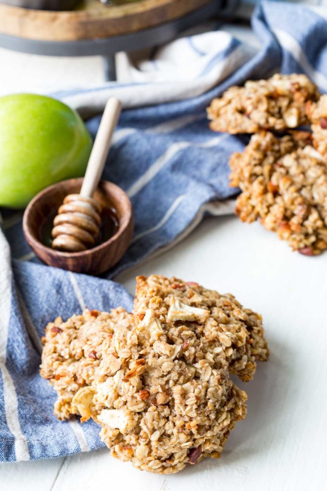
Question: To grasp the wooden honey bowl at column 93, row 254, what opening width is needed? In centimetres, please.
Answer: 7.6

Question: What's the stack of cookies at column 158, row 371's width? In centimetres, please.
Answer: 12.3

Question: I need the width of the oatmeal breakfast cookie at column 159, row 398. In centimetres, please.
Answer: 8.3

Question: Can you tell me whether the wooden honey bowl at column 93, row 254 or the oatmeal breakfast cookie at column 159, row 398 is closer to the camera?
Answer: oatmeal breakfast cookie

Question: checking depth order, the stack of cookies at column 158, row 371 or the honey dipper at column 83, row 204 nearer the camera?
Answer: stack of cookies

